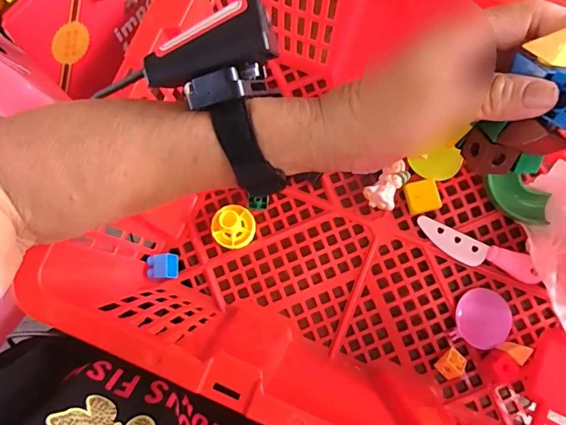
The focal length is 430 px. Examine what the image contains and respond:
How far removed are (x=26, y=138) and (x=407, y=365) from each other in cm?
37.3

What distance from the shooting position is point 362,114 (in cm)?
21.6

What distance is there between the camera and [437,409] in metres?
0.401

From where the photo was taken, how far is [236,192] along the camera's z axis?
455 mm

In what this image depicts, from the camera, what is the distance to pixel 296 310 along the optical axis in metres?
0.431

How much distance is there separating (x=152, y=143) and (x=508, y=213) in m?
0.362

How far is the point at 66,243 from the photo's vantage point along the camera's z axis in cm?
30.5

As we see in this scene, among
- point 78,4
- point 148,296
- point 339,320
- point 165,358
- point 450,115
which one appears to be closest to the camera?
point 450,115

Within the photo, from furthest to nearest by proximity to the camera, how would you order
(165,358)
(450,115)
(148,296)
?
1. (148,296)
2. (165,358)
3. (450,115)

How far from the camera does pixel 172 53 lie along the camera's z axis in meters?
0.226

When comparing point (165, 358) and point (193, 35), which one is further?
point (165, 358)

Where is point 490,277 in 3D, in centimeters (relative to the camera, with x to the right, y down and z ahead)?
(21.2, 6.6, 43.6)

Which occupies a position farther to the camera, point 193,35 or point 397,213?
point 397,213

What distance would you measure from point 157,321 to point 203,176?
0.433 ft

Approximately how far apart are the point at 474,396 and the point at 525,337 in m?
0.079

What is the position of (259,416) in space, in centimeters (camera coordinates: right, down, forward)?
(-1.5, 12.8, 26.9)

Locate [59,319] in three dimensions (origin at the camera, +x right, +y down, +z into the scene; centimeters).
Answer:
(-14.7, 7.0, 28.1)

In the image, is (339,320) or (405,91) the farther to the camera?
(339,320)

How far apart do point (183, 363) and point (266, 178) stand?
0.435 ft

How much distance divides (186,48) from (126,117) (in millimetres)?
51

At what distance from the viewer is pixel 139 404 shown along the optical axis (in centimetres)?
26.1

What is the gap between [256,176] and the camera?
24.7 cm

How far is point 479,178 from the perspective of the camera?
0.445 meters
